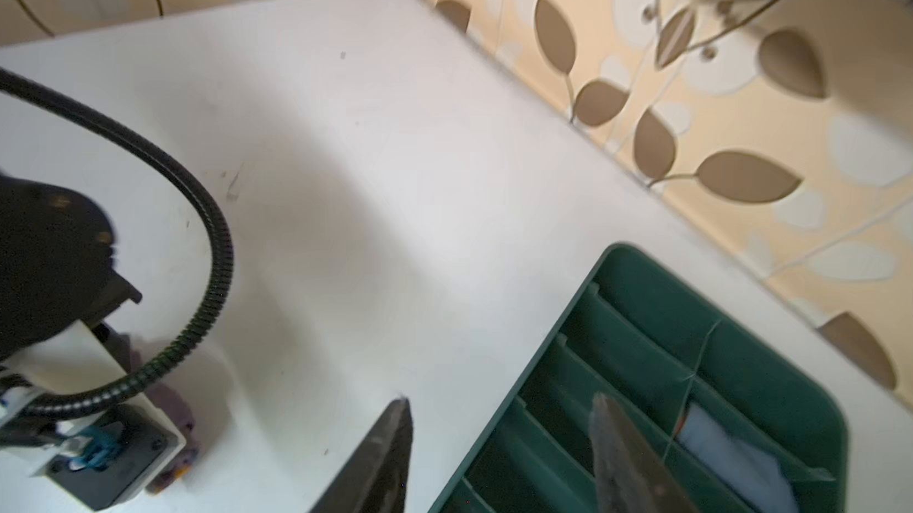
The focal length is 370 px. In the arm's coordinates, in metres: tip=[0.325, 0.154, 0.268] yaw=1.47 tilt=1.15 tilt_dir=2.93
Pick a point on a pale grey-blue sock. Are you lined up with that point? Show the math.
Pale grey-blue sock: pixel (737, 465)
Where the gripper would land if lowered straight down: (420, 490)
Offset right in the picture ≈ 0.241 m
Offset up in the picture ≈ 0.012 m
Picture right, in the arm's axes = (cos(yaw), sin(yaw)) = (cos(1.47), sin(1.47)) = (0.101, 0.995)
Picture up, in the arm's axes = (-sin(yaw), cos(yaw)) = (-0.995, 0.101)
Move = offset right × picture right + offset up × picture up = 0.241 × (0.101, 0.995) + 0.012 × (-0.995, 0.101) = (0.012, 0.241) m
New position = tip + move = (0.325, 0.154) + (0.012, 0.241) = (0.337, 0.395) m
Length of the move = √(0.012² + 0.241²) = 0.241 m
Lined up (within 0.02 m)? 0.241 ≥ 0.02, so no
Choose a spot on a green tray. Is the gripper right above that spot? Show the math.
Green tray: pixel (610, 254)
Where the gripper would land if lowered straight down: (420, 490)
Offset right in the picture ≈ 0.157 m
Offset up in the picture ≈ 0.173 m
Picture right, in the arm's axes = (cos(yaw), sin(yaw)) = (cos(1.47), sin(1.47)) = (0.101, 0.995)
Picture up, in the arm's axes = (-sin(yaw), cos(yaw)) = (-0.995, 0.101)
Move = offset right × picture right + offset up × picture up = 0.157 × (0.101, 0.995) + 0.173 × (-0.995, 0.101) = (-0.156, 0.174) m
New position = tip + move = (0.325, 0.154) + (-0.156, 0.174) = (0.169, 0.328) m
Length of the move = √((-0.156)² + 0.174²) = 0.234 m
Lined up (within 0.02 m)? 0.234 ≥ 0.02, so no
